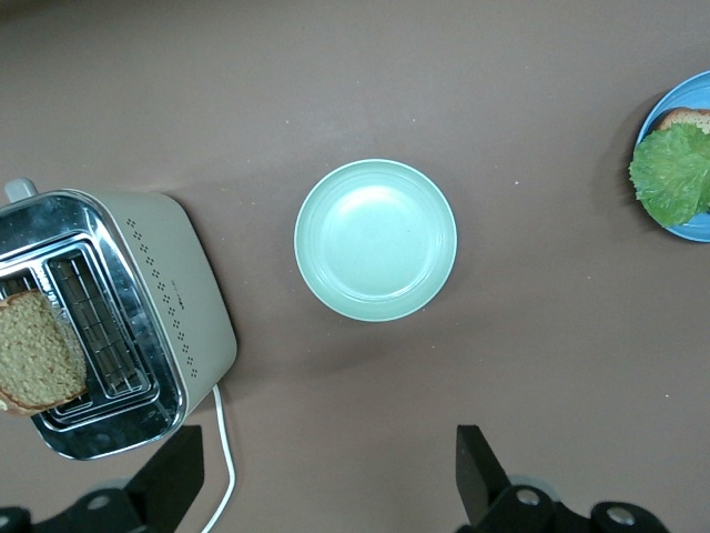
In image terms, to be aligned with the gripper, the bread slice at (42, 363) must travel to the right.
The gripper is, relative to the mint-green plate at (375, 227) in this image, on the left.
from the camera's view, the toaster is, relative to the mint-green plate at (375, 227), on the left.
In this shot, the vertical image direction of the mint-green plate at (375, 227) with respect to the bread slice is up.
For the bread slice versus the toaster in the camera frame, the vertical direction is down.
